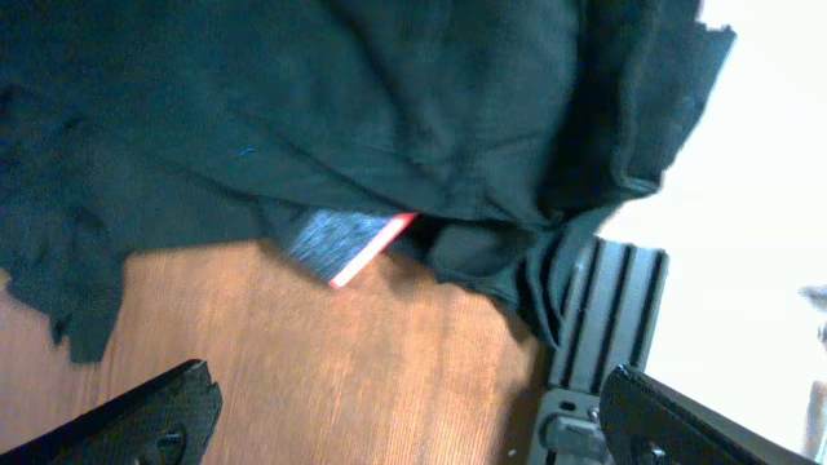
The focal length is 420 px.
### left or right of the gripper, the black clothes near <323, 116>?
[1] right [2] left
[2]

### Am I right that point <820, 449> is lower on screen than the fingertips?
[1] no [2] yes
[2]

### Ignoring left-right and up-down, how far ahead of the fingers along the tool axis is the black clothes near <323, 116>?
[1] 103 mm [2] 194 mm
[2]

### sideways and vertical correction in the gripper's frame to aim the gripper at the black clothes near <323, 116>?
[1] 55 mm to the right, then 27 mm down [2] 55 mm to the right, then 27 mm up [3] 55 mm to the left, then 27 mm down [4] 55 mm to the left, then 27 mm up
[4]

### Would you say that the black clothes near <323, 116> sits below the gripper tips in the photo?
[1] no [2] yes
[1]

